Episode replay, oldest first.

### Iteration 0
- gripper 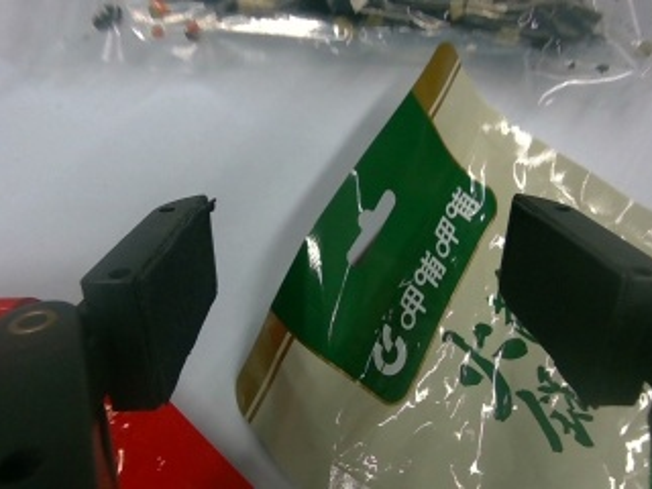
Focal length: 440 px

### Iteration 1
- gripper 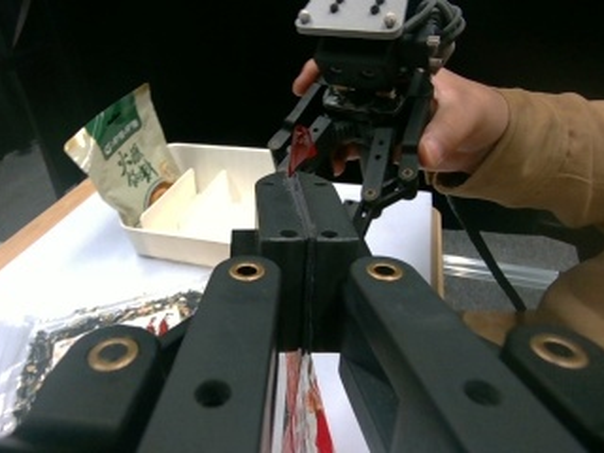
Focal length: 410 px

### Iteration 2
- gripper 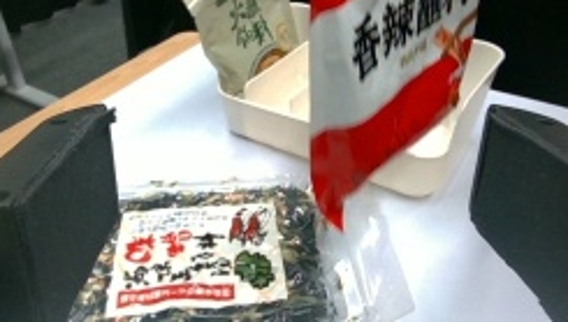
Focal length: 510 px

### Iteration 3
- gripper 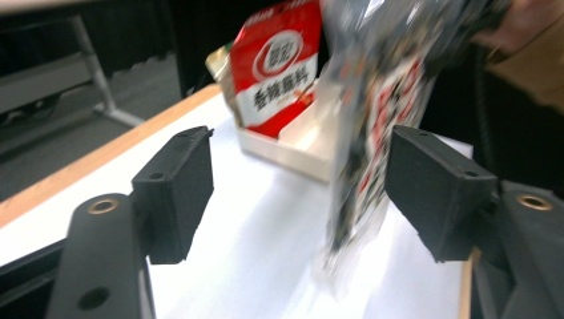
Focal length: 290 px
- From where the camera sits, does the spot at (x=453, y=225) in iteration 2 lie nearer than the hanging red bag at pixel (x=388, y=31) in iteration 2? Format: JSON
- {"answer": false}
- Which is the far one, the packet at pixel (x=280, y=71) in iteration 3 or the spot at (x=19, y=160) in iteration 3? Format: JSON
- {"answer": "spot at (x=19, y=160) in iteration 3"}
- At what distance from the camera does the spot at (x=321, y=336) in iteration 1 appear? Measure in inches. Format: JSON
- {"answer_in": 4}
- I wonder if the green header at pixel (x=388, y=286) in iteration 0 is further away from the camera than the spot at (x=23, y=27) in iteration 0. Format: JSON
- {"answer": false}
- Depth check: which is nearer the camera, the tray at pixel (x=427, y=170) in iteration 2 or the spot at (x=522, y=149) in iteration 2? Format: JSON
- {"answer": "spot at (x=522, y=149) in iteration 2"}
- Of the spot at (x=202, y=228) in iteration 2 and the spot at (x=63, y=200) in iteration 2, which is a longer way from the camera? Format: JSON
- {"answer": "spot at (x=202, y=228) in iteration 2"}
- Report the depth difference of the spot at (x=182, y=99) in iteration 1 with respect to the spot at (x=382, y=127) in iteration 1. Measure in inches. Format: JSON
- {"answer_in": 36}
